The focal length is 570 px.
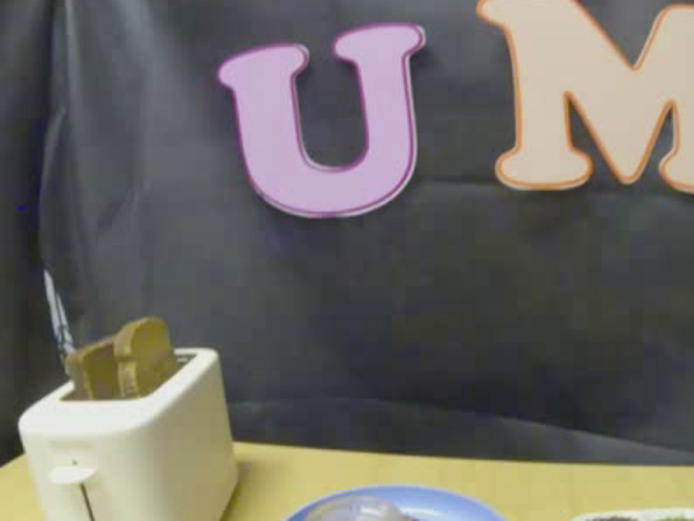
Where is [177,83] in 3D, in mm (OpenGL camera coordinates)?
(-267, 343, -863)

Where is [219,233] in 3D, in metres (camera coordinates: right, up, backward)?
(-0.194, 0.054, -0.872)

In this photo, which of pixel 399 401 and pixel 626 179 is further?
pixel 399 401

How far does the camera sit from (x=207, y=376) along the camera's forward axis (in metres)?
0.525

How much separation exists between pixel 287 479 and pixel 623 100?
657mm

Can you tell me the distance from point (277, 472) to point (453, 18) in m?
0.692

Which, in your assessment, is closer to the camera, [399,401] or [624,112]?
[624,112]

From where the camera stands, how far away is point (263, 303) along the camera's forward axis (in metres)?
0.866

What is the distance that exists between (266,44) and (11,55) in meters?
0.495

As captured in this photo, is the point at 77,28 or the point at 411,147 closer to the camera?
the point at 411,147

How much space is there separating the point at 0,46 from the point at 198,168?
51.1cm

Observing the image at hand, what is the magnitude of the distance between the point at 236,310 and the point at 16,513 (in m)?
0.482

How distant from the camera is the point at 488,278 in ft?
2.450

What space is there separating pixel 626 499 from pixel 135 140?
2.988 ft

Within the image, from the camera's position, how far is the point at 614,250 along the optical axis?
67.1 centimetres

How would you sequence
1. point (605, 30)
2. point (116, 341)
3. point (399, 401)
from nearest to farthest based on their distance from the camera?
point (116, 341)
point (605, 30)
point (399, 401)

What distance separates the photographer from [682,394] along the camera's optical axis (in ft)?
2.129

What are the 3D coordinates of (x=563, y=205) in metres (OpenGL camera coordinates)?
(0.268, 0.091, -0.690)

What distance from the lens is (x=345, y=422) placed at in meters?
0.868

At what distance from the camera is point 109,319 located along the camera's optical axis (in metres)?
0.953

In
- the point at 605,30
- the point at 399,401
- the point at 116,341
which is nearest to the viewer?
the point at 116,341

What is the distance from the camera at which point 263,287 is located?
0.860 metres

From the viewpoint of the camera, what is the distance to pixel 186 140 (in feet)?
2.849
